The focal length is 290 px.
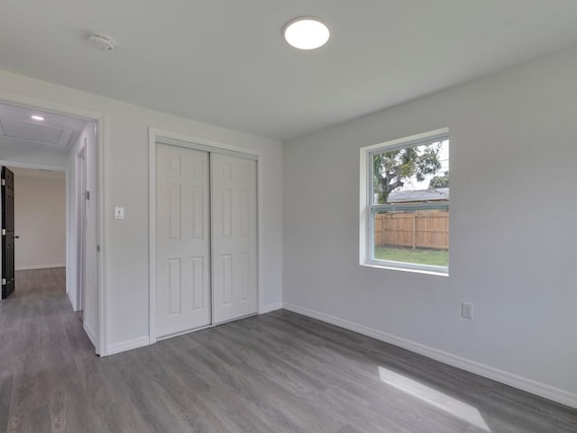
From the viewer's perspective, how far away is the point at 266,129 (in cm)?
357

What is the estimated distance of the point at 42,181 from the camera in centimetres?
764

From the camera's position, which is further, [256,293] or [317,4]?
[256,293]

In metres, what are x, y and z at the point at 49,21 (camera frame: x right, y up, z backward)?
(-1.33, 1.09, -1.71)

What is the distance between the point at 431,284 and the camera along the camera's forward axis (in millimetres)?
2543

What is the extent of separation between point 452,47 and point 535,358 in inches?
85.6

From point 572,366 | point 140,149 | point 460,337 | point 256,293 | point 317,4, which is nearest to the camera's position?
point 317,4

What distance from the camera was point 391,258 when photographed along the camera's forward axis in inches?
118

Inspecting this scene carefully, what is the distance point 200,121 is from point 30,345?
279cm

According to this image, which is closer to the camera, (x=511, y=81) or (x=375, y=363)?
(x=511, y=81)

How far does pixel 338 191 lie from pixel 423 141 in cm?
104

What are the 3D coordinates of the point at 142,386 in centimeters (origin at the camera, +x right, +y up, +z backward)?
(-106, -125, -221)

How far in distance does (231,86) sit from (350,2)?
49.1 inches

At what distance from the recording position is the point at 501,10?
1.51 m

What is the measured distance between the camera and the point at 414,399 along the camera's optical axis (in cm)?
197

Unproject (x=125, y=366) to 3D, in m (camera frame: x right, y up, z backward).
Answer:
(-1.35, -1.25, -2.51)

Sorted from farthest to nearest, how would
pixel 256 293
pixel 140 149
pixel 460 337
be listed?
1. pixel 256 293
2. pixel 140 149
3. pixel 460 337

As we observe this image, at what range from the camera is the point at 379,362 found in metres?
2.48

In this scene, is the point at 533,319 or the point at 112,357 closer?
the point at 533,319

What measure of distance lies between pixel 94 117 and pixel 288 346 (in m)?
2.74

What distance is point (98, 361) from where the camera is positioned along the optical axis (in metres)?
2.61

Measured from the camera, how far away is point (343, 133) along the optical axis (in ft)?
10.9

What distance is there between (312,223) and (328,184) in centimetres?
53
